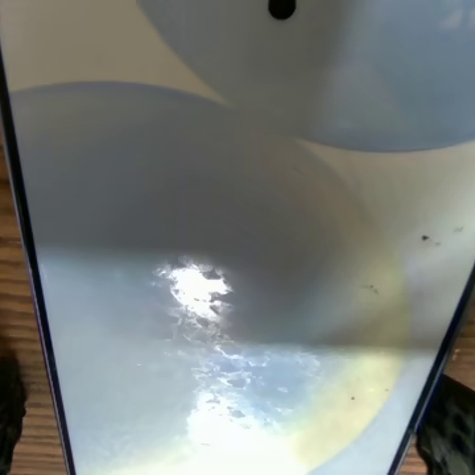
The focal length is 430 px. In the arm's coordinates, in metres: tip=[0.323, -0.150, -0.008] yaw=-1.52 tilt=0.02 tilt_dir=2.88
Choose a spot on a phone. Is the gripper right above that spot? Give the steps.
Phone: pixel (271, 149)
Spot straight below the gripper: (217, 389)
Offset right in the image ≈ 0.008 m
Offset up in the image ≈ 0.056 m
Image right, in the arm's axes = (cos(yaw), sin(yaw)) = (cos(-1.52), sin(-1.52)) = (0.051, -0.999)
Image up, in the arm's axes = (-sin(yaw), cos(yaw)) = (0.999, 0.051)
Move = offset right · image right + offset up · image up = 0.008 · (0.051, -0.999) + 0.056 · (0.999, 0.051) = (0.056, -0.005) m
Goal = tip + move = (0.323, -0.150) + (0.056, -0.005) = (0.379, -0.155) m
Length of the move = √(0.056² + (-0.005)²) = 0.056 m
Lined up (within 0.02 m)? 0.056 ≥ 0.02, so no
